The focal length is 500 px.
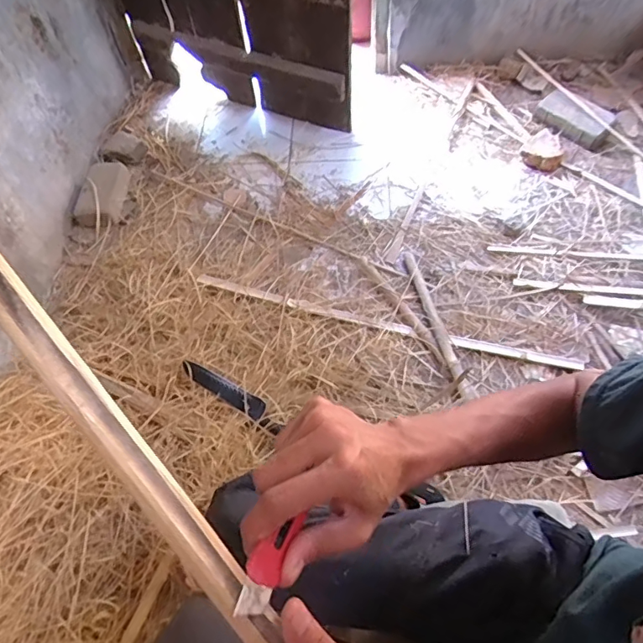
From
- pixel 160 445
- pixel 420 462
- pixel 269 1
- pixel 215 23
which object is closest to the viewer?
pixel 420 462

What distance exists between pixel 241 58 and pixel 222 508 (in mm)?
1351

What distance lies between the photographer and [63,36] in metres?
1.326

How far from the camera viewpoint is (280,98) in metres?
1.473

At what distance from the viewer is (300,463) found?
1.051ft

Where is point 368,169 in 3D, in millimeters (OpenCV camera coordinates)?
(134, -432, 1403)

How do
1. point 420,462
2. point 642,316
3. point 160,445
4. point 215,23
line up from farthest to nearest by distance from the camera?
point 215,23, point 642,316, point 160,445, point 420,462

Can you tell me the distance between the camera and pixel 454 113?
1.510 m

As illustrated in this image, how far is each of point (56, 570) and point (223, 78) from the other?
1.400 meters

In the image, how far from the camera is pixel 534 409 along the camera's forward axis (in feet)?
1.522

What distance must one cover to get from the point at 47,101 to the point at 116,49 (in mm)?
452

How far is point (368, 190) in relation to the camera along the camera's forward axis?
1.380m

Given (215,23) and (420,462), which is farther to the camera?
(215,23)

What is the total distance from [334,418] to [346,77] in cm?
122.2

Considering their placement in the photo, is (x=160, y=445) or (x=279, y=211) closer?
(x=160, y=445)

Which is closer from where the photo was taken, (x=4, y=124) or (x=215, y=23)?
(x=4, y=124)

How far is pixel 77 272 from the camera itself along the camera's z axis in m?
1.272

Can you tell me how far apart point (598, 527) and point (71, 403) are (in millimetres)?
938

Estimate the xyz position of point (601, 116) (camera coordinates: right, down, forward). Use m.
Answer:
(0.781, -0.573, 1.382)

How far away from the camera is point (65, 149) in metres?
1.348

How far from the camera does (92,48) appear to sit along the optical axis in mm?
1479

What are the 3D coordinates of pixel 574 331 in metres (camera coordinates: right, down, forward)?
(0.554, 0.023, 1.084)

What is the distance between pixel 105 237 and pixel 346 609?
3.687 feet
